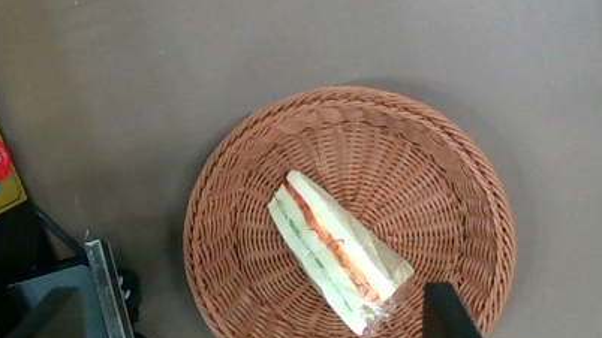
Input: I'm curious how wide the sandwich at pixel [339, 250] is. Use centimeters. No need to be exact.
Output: 6 centimeters
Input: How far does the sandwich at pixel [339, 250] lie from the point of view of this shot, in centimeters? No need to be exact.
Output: 48 centimeters
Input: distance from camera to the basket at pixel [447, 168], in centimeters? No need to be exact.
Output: 54 centimeters
